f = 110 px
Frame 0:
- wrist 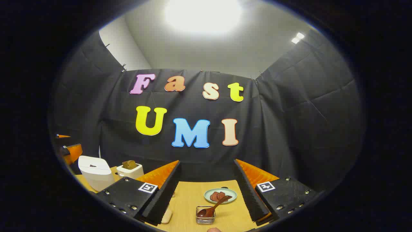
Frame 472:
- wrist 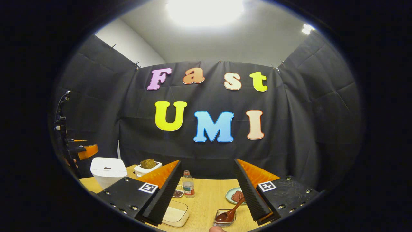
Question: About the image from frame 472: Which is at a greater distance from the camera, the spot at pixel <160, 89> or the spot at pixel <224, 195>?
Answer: Looks like the spot at pixel <160, 89>.

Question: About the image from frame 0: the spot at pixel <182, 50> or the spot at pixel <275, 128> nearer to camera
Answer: The spot at pixel <275, 128> is the nearer one.

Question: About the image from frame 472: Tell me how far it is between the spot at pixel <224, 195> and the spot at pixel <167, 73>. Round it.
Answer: Roughly 139 centimeters in a straight line.

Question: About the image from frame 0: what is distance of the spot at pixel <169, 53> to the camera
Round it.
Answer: It's roughly 216 centimeters from the lens.

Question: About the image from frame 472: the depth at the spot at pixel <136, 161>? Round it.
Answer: It's about 89 centimeters away.

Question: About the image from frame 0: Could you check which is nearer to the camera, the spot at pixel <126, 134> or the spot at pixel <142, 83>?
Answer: The spot at pixel <126, 134>.

